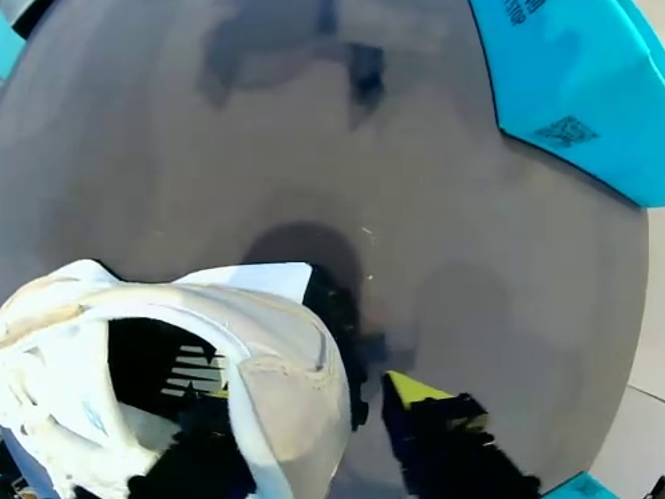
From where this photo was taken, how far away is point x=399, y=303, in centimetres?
approx. 17 centimetres

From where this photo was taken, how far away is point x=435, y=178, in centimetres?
approx. 17 centimetres

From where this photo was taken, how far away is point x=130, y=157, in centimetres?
approx. 15 centimetres

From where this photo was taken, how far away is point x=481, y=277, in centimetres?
approx. 17 centimetres

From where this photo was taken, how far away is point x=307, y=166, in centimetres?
approx. 16 centimetres

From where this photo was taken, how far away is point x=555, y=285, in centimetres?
approx. 18 centimetres

